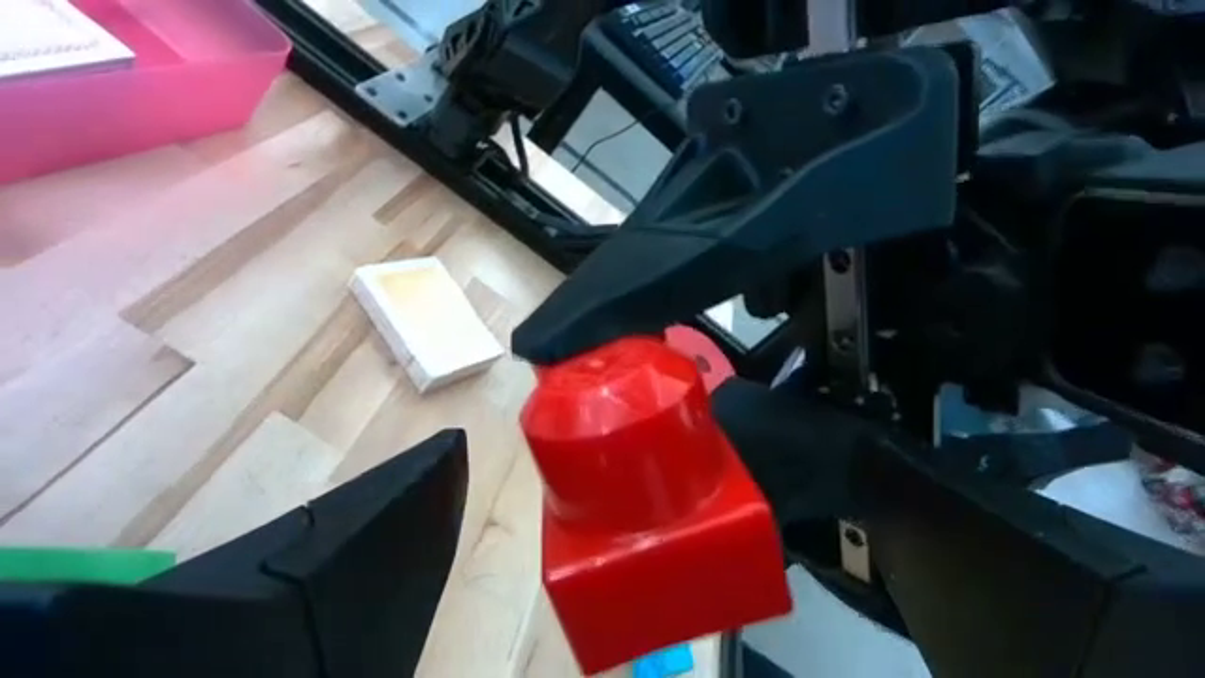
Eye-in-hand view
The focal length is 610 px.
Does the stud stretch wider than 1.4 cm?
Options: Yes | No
Yes
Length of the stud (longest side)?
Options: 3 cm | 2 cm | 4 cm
4 cm
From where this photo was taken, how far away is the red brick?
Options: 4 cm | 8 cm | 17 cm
8 cm
